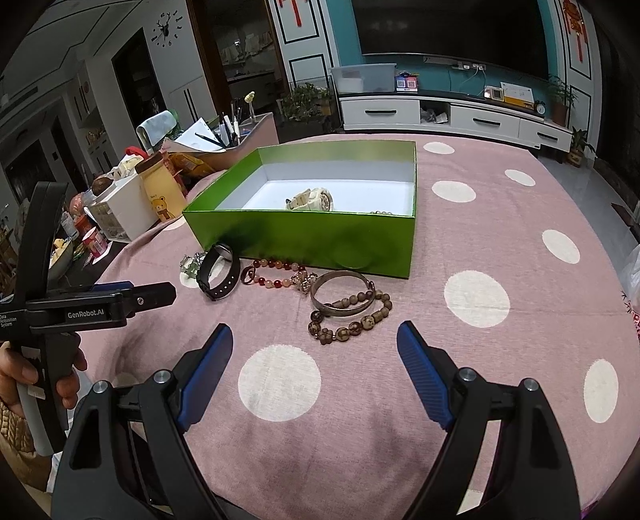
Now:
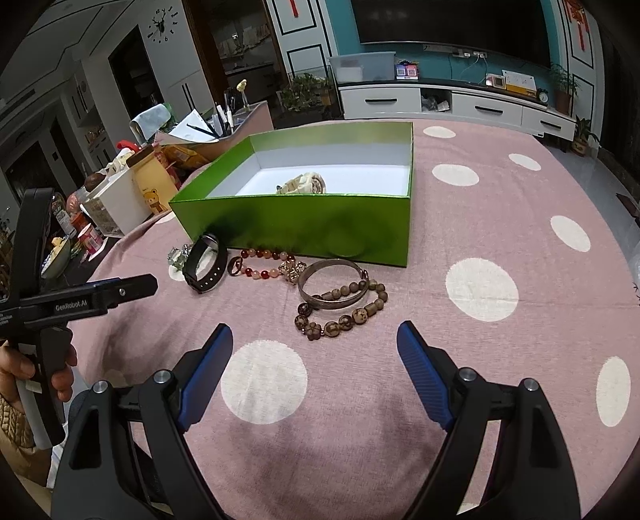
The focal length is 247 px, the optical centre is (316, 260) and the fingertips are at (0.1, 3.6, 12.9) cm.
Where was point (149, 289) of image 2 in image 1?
[168, 298]
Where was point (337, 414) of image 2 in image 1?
[349, 410]
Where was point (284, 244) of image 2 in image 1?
[295, 255]
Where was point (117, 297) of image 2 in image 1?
[135, 306]
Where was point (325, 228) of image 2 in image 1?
[333, 242]
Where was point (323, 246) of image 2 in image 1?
[331, 258]
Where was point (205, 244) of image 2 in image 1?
[217, 253]
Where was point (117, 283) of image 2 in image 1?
[134, 291]
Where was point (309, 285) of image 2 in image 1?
[320, 295]
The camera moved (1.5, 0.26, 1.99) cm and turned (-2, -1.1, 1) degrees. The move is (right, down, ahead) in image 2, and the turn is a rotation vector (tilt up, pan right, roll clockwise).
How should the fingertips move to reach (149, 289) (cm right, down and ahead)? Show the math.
Same point in image 1: (168, 298)
Lens distortion: too large to triangulate
Estimated depth ≈ 16.9 cm
Right of the camera ≈ -13.8 cm
Down from the camera ≈ 2.4 cm
From the fingertips = (right, down, depth) − fingertips = (-13.8, 2.4, 16.9) − (0.1, 3.6, 12.9) = (-13.9, -1.2, 4.0) cm
Is that point where the fingertips would close? no
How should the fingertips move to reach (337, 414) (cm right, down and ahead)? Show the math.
Same point in image 1: (349, 410)
Lens distortion: too large to triangulate
Estimated depth ≈ 14.1 cm
Right of the camera ≈ 1.4 cm
Down from the camera ≈ 10.3 cm
From the fingertips = (right, down, depth) − fingertips = (1.4, 10.3, 14.1) − (0.1, 3.6, 12.9) = (1.3, 6.7, 1.2) cm
Is that point where the fingertips would close? no
